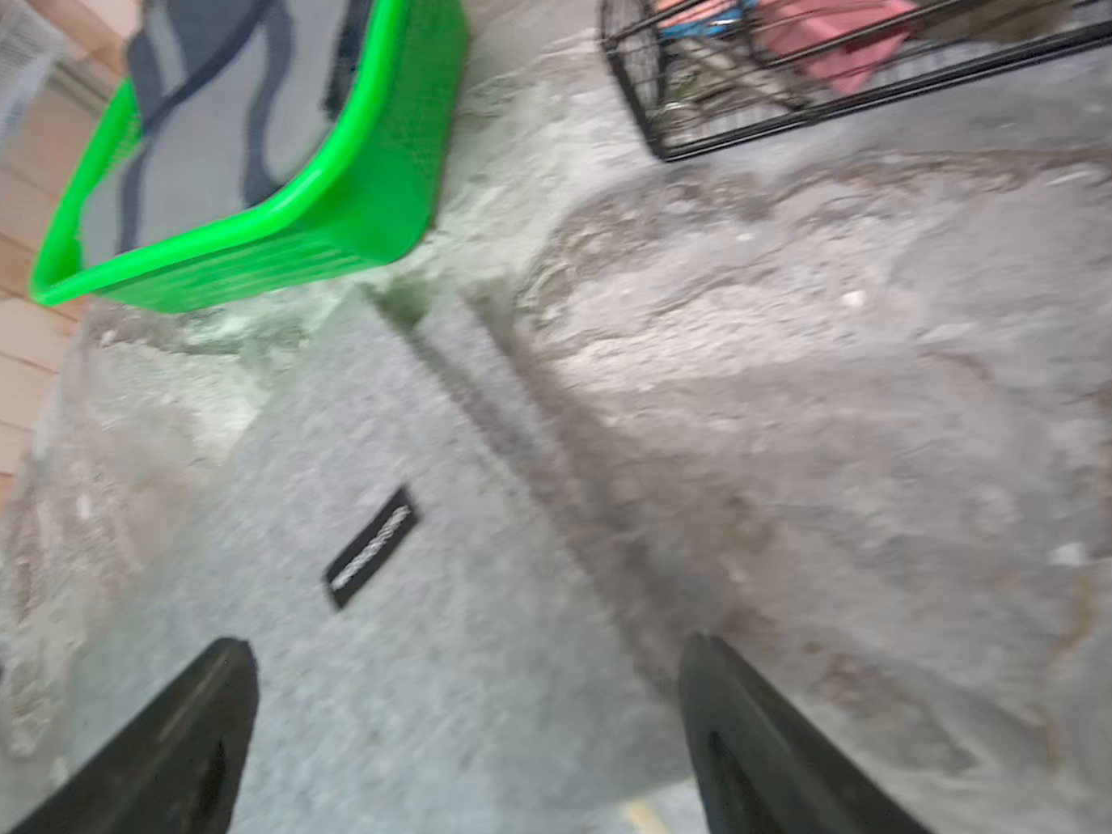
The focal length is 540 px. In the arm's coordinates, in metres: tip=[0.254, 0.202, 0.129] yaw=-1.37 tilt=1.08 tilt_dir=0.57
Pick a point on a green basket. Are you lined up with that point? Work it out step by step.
Green basket: at (349, 215)
Spot straight below the gripper: (640, 670)
Error right in the picture ≈ -0.120 m
Error up in the picture ≈ 0.197 m
Picture right, in the arm's axes = (cos(yaw), sin(yaw)) = (cos(-1.37), sin(-1.37)) = (0.199, -0.980)
Picture up, in the arm's axes = (-sin(yaw), cos(yaw)) = (0.980, 0.199)
Move = error right * picture right + error up * picture up = -0.120 * (0.199, -0.980) + 0.197 * (0.980, 0.199) = (0.169, 0.157) m
Target = tip + move = (0.254, 0.202) + (0.169, 0.157) = (0.423, 0.359) m
Distance to move = sqrt(0.169^2 + 0.157^2) = 0.231 m
Lined up (within 0.02 m)? 0.231 >= 0.02, so no
